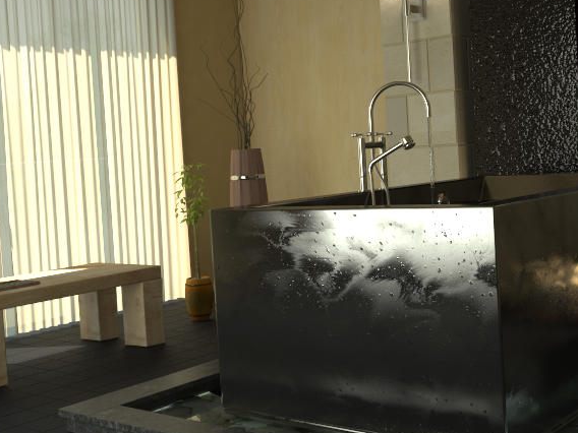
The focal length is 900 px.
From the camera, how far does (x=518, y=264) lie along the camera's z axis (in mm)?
2625

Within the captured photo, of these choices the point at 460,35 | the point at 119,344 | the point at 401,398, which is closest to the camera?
the point at 401,398

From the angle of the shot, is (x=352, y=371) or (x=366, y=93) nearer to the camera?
(x=352, y=371)

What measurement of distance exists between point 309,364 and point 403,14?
2.83 metres

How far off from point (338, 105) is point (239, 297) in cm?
316

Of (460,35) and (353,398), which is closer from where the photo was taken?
(353,398)

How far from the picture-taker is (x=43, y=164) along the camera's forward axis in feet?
16.7

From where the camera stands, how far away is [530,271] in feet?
8.83

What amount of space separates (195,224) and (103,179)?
72cm

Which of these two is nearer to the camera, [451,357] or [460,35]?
[451,357]

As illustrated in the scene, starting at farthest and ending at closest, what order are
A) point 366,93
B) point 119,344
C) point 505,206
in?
point 366,93 > point 119,344 > point 505,206

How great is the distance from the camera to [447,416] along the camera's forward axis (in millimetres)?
2660

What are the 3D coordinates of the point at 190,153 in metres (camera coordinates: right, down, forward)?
(-0.67, -0.43, 6.13)

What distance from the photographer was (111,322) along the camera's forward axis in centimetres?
478

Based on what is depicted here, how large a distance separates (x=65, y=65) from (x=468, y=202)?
2470 mm

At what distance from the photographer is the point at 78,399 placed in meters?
3.58

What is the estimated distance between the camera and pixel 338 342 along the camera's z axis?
9.42 feet

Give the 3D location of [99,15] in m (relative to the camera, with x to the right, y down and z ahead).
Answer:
(-1.16, -1.23, 5.45)

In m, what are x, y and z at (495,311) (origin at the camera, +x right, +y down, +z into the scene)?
(0.57, 0.26, 2.54)

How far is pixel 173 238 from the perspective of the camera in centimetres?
592

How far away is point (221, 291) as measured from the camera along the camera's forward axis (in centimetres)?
316

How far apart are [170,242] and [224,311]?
280cm

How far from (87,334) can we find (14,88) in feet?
4.71
